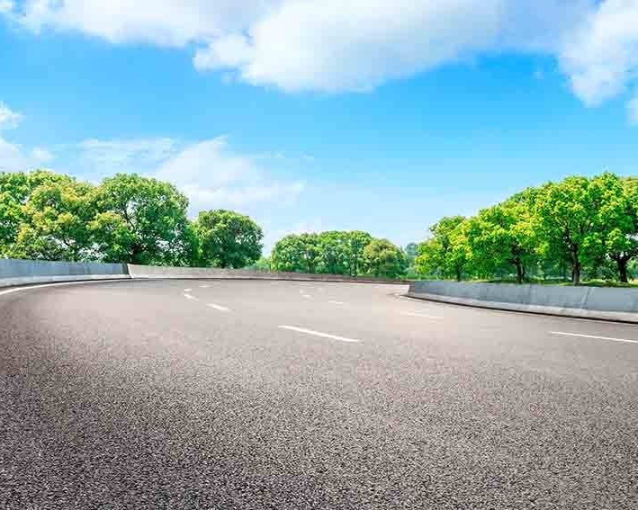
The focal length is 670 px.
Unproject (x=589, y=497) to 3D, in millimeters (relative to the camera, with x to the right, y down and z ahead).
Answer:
(1204, 1086, 3088)

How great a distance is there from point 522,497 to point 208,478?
4.64 ft

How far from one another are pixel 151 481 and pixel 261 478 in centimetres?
51

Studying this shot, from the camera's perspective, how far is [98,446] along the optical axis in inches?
141

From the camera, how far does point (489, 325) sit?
13.3 meters

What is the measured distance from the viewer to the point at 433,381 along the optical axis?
5.99 metres

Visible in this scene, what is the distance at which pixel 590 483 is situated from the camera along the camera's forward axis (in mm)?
3305

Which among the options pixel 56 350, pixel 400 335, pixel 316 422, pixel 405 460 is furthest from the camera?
pixel 400 335

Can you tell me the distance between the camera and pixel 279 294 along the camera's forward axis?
967 inches

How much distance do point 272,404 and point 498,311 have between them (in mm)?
16405

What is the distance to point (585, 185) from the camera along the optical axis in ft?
228

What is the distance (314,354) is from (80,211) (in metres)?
76.3

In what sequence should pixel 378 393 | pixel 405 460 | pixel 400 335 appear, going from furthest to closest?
pixel 400 335 → pixel 378 393 → pixel 405 460

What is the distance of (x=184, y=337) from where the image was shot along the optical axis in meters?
8.71

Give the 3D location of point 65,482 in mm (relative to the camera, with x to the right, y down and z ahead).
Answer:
(-1157, 1039, 2997)

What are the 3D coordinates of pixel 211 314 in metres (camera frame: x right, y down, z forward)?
(-2.04, 1.13, 12.69)

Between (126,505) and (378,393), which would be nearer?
(126,505)

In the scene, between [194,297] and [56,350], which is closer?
[56,350]

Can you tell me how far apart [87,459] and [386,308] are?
15462 millimetres

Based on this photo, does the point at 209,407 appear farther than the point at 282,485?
Yes

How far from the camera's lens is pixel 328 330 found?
33.8ft

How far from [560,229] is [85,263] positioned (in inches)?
2002

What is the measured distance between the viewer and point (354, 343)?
342 inches
